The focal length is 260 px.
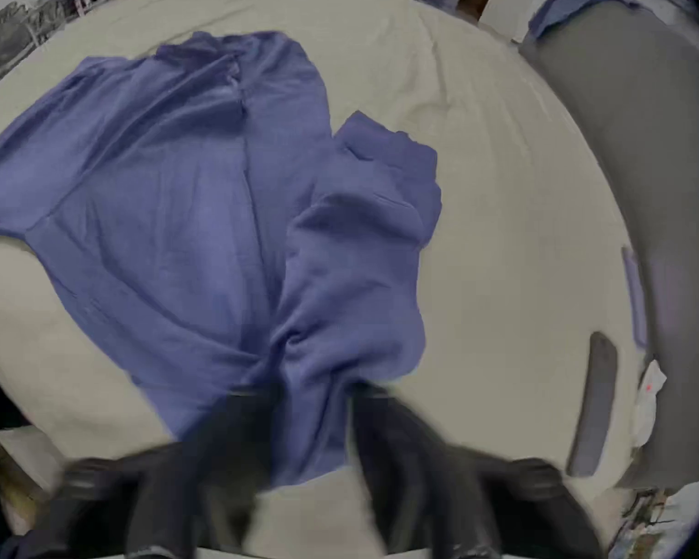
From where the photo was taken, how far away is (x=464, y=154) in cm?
25.0

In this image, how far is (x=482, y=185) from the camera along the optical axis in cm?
24.4

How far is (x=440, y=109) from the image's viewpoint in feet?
0.873

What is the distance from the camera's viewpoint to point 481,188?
9.58 inches

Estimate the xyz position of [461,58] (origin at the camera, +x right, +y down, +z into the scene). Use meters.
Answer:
(0.234, -0.413, 0.350)

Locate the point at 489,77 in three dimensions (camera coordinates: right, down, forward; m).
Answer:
(0.285, -0.373, 0.352)

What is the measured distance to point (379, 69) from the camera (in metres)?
0.265

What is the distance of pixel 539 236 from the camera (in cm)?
25.0

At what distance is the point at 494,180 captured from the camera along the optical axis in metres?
0.248

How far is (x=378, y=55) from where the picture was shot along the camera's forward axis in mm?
273

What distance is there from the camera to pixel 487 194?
0.243 meters
